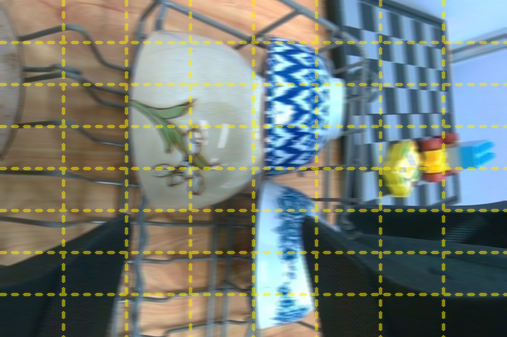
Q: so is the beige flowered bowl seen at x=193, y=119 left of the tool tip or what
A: yes
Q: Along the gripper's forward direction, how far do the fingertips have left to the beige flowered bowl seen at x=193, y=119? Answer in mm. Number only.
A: 45
